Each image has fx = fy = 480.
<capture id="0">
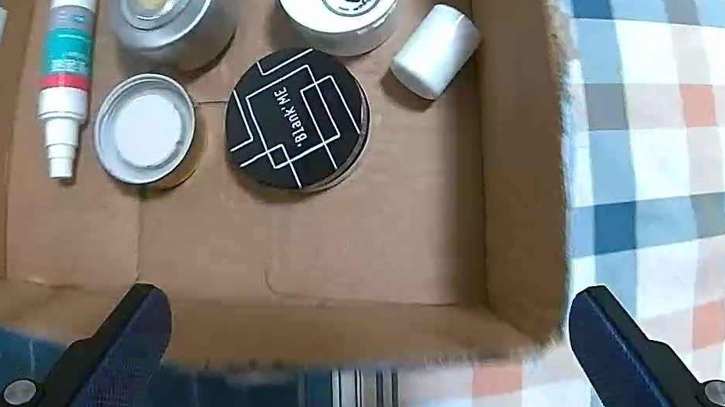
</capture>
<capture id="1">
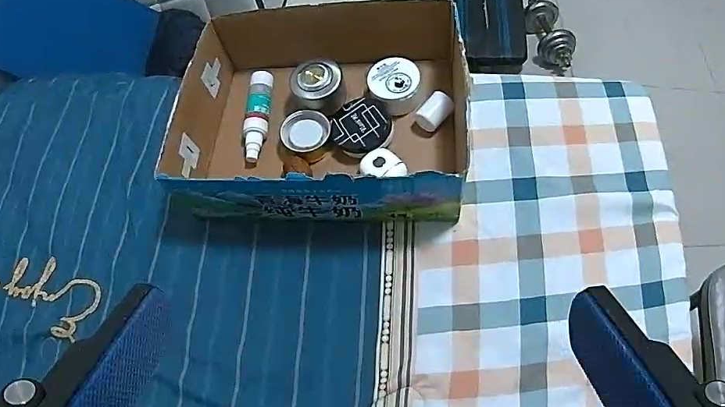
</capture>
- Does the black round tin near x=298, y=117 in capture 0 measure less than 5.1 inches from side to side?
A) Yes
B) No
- A
